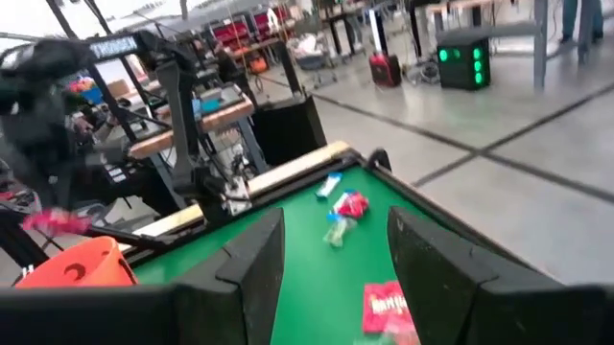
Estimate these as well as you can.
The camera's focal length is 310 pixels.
Between pixel column 360, row 165 and pixel column 323, row 22, which is nearer the lens?
Pixel column 360, row 165

I'd like the distance from the camera to pixel column 585, row 246. I need it in metres.
1.3 metres

camera to pixel column 164, row 126 longer than camera to pixel column 319, row 297?
Yes

Depth estimate for pixel column 570, row 82, please. I need it in metres.
2.6 metres

What's the camera depth reading for pixel column 324, row 259 in metres?
0.5 metres

